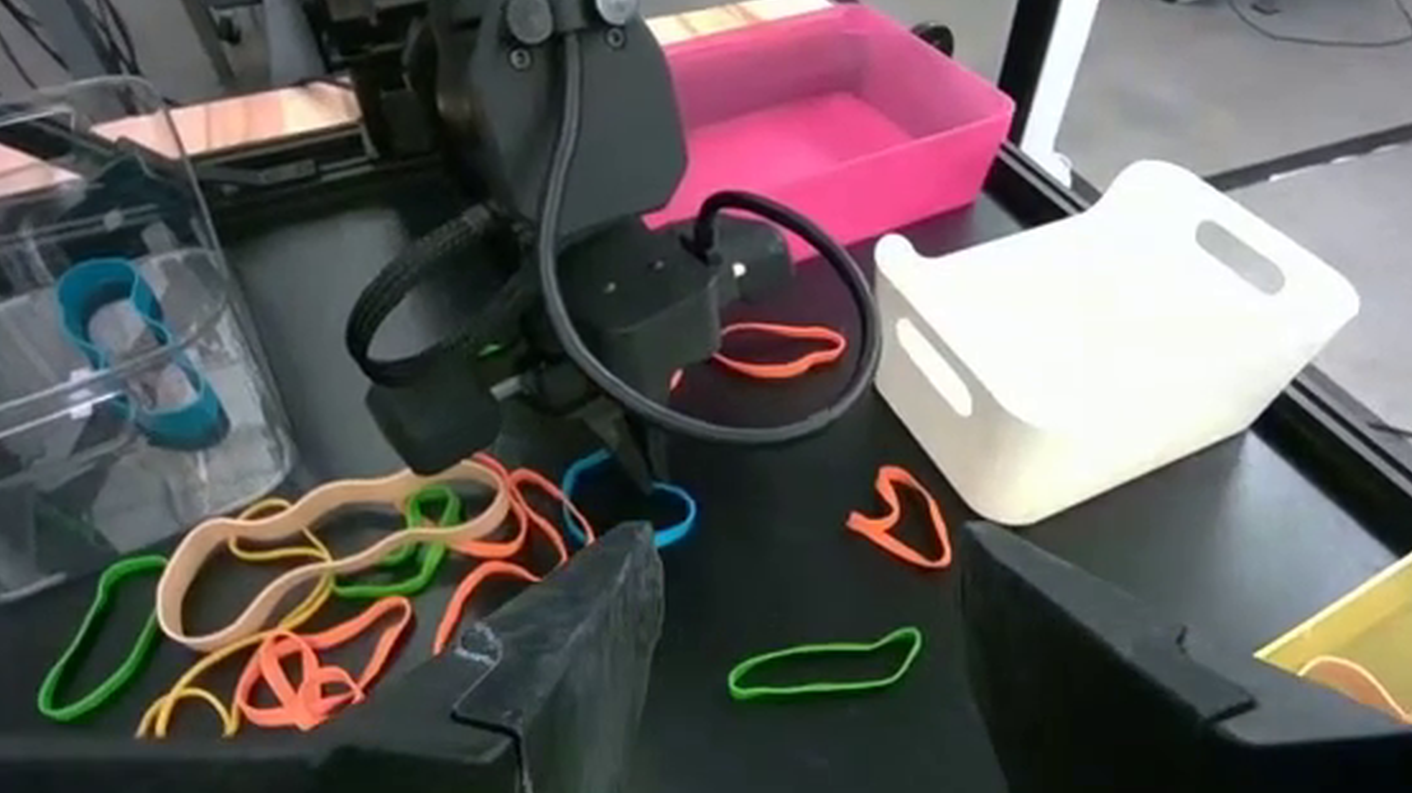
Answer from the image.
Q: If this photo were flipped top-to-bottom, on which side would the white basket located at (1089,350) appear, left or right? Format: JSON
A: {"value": "right"}
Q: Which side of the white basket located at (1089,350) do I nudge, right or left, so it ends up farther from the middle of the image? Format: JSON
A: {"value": "left"}
